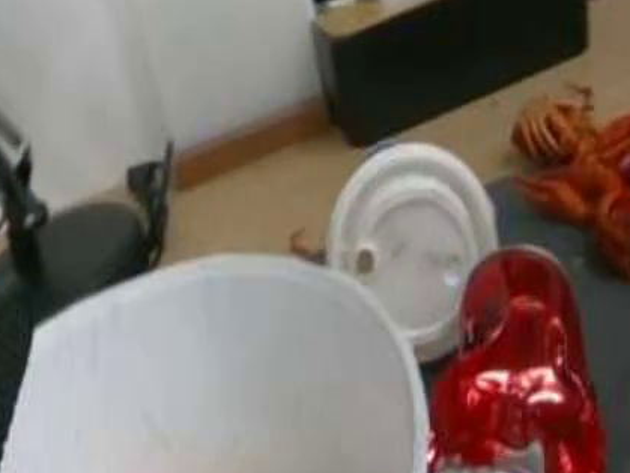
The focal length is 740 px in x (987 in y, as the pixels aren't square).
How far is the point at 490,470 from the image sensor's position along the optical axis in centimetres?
26.8

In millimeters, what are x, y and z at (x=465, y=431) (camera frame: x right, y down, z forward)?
(56, 55, 278)

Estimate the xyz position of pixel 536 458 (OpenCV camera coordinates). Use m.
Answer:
(0.080, 0.061, 0.273)

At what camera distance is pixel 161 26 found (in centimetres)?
71.8

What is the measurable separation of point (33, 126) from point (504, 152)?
0.483 metres

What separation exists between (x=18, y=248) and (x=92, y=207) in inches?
2.71

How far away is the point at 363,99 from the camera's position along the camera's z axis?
26.08 inches

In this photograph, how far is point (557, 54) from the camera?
678mm

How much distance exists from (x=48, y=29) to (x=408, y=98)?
14.52 inches

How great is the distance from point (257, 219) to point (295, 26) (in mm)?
189

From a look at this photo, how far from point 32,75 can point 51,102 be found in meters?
0.029

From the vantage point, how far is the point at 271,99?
2.425ft

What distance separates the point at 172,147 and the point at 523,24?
0.351 metres

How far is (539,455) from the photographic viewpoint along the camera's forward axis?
0.900 feet

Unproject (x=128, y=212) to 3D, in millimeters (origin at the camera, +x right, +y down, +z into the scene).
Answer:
(-159, -15, 622)

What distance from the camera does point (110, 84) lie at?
0.754m

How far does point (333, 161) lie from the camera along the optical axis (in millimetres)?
671

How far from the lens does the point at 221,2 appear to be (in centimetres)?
70.9
